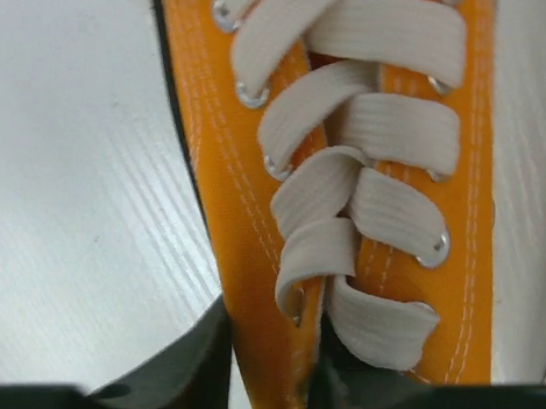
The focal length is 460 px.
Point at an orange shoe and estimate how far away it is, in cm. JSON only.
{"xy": [331, 80], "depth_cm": 9.0}
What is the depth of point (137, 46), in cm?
14.0
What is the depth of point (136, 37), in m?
0.140
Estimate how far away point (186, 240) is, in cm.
16.1
